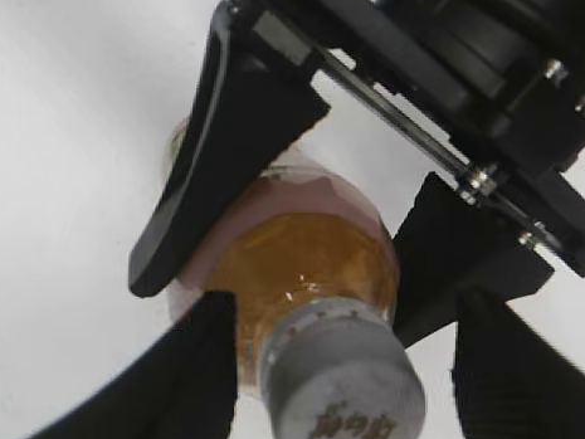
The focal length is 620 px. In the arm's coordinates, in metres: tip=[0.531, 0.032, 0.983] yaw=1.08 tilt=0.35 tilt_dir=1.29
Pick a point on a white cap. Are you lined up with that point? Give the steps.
White cap: at (344, 413)
Where the gripper would land: (350, 337)
Offset right in the picture ≈ -0.005 m
Offset up in the picture ≈ -0.010 m
Picture right, in the arm's axes = (cos(yaw), sin(yaw)) = (cos(1.08), sin(1.08)) = (0.471, 0.882)
Picture up, in the arm's axes = (-sin(yaw), cos(yaw)) = (-0.882, 0.471)
Move = offset right × picture right + offset up × picture up = -0.005 × (0.471, 0.882) + (-0.010) × (-0.882, 0.471) = (0.006, -0.009) m
Target = tip + move = (0.531, 0.032) + (0.006, -0.009) = (0.537, 0.023) m
Length of the move = √(0.006² + (-0.009)²) = 0.011 m
Lined up (within 0.02 m)? 0.011 < 0.02, so yes
